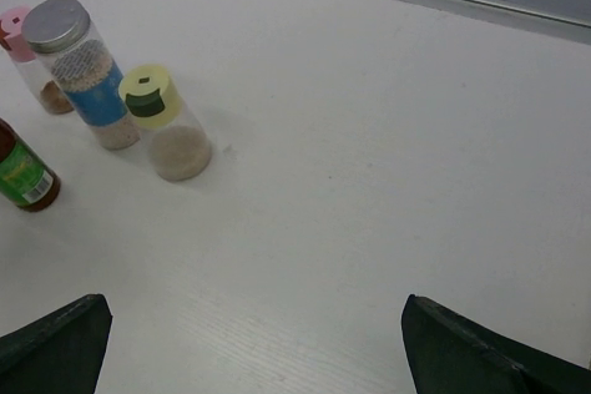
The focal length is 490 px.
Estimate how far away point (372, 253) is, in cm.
42.1
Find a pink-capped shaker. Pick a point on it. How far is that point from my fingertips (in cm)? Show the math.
Where the fingertips would meet: at (252, 305), depth ≈ 14.9 cm
Pink-capped shaker: at (5, 29), depth ≈ 48.9 cm
Forward = object depth - fingertip depth = 48.9 - 14.9 = 34.0 cm
Right of the fingertips ≈ -24.8 cm
Down from the fingertips ≈ -22.9 cm
Distance = sqrt(forward^2 + right^2 + down^2) = sqrt(34.0^2 + (-24.8)^2 + (-22.9)^2) = 47.9 cm
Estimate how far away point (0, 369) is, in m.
0.09
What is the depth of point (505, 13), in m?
0.53
